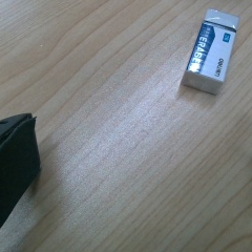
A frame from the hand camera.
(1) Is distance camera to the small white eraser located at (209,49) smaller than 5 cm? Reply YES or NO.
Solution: NO
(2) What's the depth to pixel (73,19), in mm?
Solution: 129
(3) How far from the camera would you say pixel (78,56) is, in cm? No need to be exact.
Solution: 12
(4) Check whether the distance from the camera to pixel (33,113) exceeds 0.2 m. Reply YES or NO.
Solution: NO
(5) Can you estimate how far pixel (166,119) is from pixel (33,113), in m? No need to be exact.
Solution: 0.06
